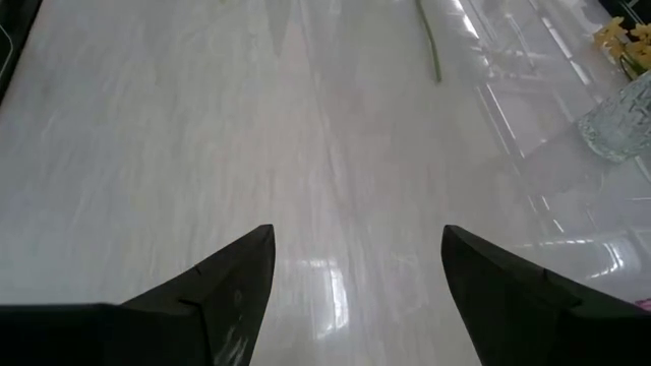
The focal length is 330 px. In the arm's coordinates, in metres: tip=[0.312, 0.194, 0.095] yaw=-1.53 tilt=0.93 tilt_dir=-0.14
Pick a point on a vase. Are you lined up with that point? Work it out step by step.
Vase: pixel (615, 125)
Spot straight below the gripper: (309, 301)
Gap right in the image ~ 0.308 m
Gap up in the image ~ 0.183 m
Image right, in the arm's axes = (cos(yaw), sin(yaw)) = (cos(-1.53), sin(-1.53)) = (0.041, -0.999)
Image up, in the arm's axes = (-sin(yaw), cos(yaw)) = (0.999, 0.041)
Move = gap right * image right + gap up * image up = 0.308 * (0.041, -0.999) + 0.183 * (0.999, 0.041) = (0.195, -0.300) m
Goal = tip + move = (0.312, 0.194) + (0.195, -0.300) = (0.507, -0.106) m
Length of the move = sqrt(0.195**2 + (-0.300)**2) = 0.358 m
Lined up (within 0.02 m)? 0.358 >= 0.02, so no
